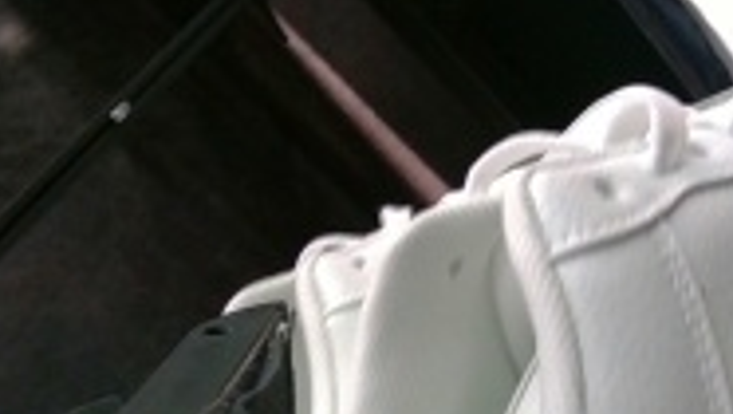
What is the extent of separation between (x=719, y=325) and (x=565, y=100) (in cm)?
178.0

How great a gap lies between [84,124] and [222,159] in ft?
0.70

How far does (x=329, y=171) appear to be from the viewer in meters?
1.57

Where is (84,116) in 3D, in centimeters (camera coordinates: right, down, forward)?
(-41.7, -13.1, 137.8)

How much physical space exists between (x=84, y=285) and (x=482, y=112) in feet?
2.74

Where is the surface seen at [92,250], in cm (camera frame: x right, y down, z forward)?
(-40.0, 6.9, 133.3)

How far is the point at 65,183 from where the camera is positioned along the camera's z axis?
1306 mm

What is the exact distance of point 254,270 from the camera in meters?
1.46

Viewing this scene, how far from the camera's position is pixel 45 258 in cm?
129.7

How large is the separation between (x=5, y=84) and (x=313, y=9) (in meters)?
0.55

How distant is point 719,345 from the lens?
0.13 m

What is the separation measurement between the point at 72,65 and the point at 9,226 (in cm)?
27.6

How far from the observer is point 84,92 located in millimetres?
1386

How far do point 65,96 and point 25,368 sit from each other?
1.339 feet

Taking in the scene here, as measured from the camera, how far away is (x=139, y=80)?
1.38 meters

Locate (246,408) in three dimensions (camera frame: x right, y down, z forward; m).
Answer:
(-0.012, 0.020, 0.084)

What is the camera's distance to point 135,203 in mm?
1379

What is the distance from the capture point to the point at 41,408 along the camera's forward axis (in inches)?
49.10
